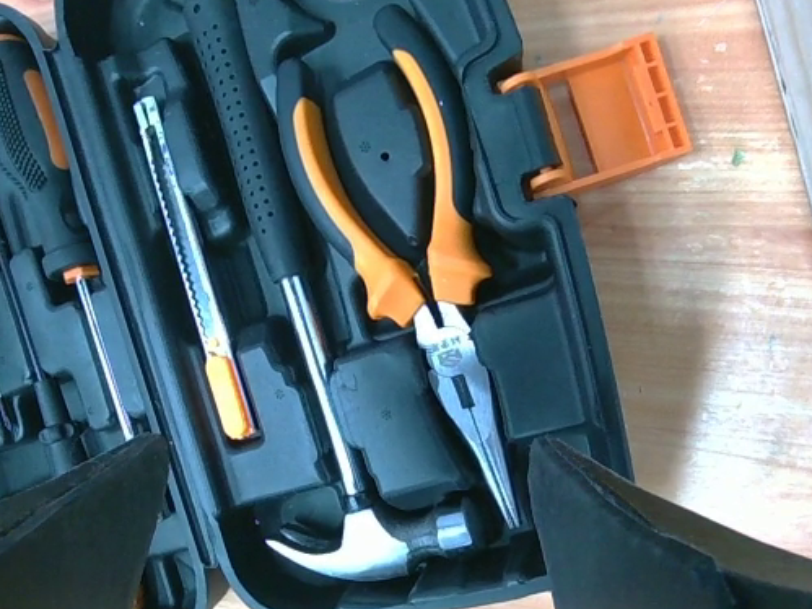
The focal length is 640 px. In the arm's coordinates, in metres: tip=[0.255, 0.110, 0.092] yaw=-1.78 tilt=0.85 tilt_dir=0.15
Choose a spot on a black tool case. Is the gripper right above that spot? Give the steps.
Black tool case: at (122, 48)
Where the gripper would land: (414, 417)
Offset right in the picture ≈ -0.121 m
Offset up in the picture ≈ 0.133 m
Picture right, in the arm's axes = (cos(yaw), sin(yaw)) = (cos(-1.78), sin(-1.78)) = (-0.208, -0.978)
Picture up, in the arm's axes = (-sin(yaw), cos(yaw)) = (0.978, -0.208)
Move = offset right · picture right + offset up · picture up = -0.121 · (-0.208, -0.978) + 0.133 · (0.978, -0.208) = (0.155, 0.091) m
Goal = tip + move = (0.255, 0.110) + (0.155, 0.091) = (0.410, 0.201) m
Distance to move = √(0.155² + 0.091²) = 0.180 m
Lined up (within 0.02 m)? 0.180 ≥ 0.02, so no
